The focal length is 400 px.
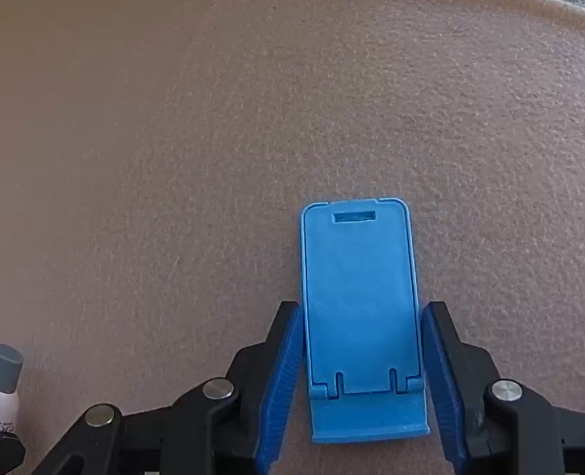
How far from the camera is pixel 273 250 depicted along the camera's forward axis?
0.464ft

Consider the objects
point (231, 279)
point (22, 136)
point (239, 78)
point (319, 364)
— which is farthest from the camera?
point (22, 136)

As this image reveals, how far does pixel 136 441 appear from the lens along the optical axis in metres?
0.072

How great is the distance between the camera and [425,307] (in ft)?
0.369

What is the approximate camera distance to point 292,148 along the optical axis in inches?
5.87

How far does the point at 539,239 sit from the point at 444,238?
0.034m

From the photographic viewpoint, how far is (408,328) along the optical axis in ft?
0.380

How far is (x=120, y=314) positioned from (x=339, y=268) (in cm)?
9.1

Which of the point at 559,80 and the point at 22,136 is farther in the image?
the point at 22,136

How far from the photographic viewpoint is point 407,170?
13.7cm

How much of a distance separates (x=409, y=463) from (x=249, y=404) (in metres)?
0.069

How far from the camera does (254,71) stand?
16.2 centimetres

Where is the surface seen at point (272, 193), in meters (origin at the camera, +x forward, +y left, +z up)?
(0.146, 0.007, 0.016)

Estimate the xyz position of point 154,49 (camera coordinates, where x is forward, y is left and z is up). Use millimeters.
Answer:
(182, 74, 93)

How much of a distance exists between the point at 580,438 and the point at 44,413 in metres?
0.200

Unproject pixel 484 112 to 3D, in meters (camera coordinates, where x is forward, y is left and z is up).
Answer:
(0.135, -0.071, 0.047)

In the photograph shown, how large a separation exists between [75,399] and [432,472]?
14.3cm

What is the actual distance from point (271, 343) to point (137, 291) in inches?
2.97

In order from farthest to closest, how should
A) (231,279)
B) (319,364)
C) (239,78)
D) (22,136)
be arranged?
(22,136) > (239,78) > (231,279) > (319,364)

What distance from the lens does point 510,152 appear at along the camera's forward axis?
12.9 cm

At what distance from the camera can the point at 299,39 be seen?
162 millimetres

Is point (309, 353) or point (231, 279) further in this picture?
point (231, 279)

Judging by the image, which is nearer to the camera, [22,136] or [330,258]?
[330,258]
